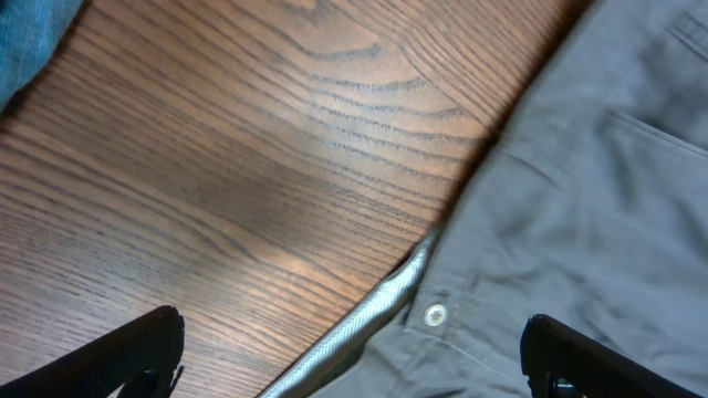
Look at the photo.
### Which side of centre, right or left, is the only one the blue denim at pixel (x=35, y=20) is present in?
left

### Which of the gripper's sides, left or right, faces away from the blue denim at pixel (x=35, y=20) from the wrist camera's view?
right

